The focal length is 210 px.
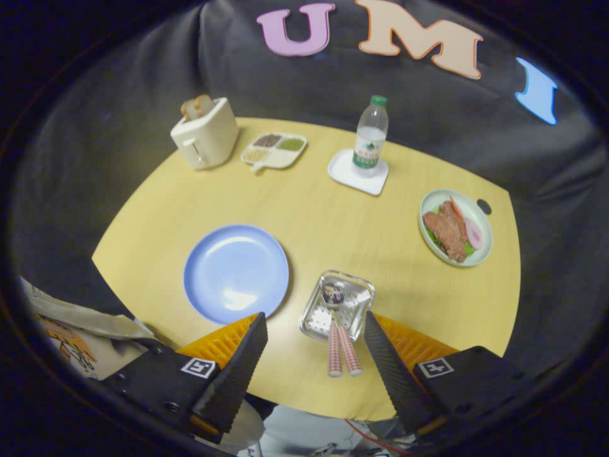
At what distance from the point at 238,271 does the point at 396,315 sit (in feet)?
1.004

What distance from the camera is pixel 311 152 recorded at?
53.9cm

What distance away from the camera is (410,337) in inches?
3.68

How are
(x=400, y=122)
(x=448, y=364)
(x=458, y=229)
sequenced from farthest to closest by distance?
(x=400, y=122) → (x=458, y=229) → (x=448, y=364)

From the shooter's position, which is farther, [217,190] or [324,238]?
[217,190]

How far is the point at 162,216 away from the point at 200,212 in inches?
5.28

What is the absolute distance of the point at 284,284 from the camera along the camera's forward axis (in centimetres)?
34.2

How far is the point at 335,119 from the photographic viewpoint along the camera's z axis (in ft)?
2.035

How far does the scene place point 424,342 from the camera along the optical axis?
0.084m

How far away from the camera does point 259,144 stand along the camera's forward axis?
1.801 ft

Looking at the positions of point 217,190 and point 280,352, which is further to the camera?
point 217,190

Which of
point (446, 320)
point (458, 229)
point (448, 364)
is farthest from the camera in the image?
point (458, 229)

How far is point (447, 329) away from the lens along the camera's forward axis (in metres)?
0.281

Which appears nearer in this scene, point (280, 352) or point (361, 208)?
point (280, 352)

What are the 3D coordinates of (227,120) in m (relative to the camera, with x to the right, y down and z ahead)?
(-0.233, -0.362, 0.504)

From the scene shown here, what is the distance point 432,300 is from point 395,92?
618 mm

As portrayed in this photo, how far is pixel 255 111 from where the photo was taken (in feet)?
2.358

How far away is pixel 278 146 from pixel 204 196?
0.251m

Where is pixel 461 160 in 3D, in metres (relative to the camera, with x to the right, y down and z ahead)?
(0.505, -0.265, 0.503)

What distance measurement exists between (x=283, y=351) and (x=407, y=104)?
752mm

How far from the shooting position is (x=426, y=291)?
32.9 cm

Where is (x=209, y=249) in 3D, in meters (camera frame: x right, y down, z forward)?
(-0.196, 0.046, 0.396)

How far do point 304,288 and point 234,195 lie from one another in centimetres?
30.0
